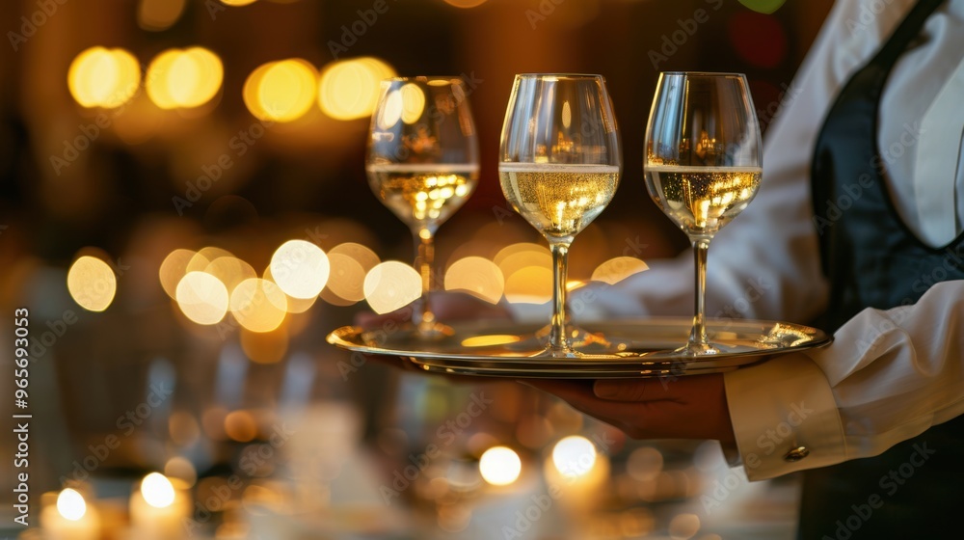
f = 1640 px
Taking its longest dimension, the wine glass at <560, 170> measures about 20.1 cm.
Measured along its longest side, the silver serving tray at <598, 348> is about 37.3 cm.
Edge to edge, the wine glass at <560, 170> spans 8.7 cm.
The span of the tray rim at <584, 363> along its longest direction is 34.5 cm.
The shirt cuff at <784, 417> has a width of 7.9 cm.
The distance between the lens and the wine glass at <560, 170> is 116.3 cm.
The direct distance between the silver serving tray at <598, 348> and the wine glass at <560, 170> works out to 14.4 cm.
